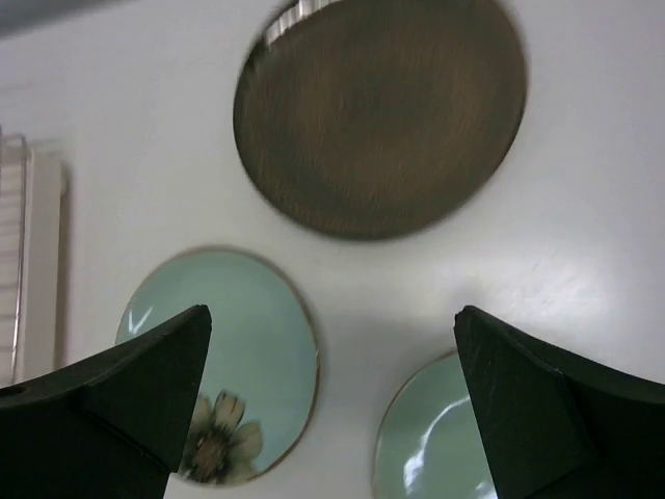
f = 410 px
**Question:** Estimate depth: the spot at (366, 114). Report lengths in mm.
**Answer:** ~330 millimetres

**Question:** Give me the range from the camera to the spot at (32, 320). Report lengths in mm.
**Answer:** ~379 millimetres

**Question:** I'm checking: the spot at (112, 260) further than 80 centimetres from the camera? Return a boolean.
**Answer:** False

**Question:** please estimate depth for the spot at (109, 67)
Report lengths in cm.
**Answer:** ~42.7 centimetres

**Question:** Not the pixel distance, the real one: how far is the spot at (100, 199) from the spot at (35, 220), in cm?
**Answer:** ~5.9 centimetres

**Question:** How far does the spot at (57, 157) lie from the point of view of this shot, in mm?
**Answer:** ~434 millimetres

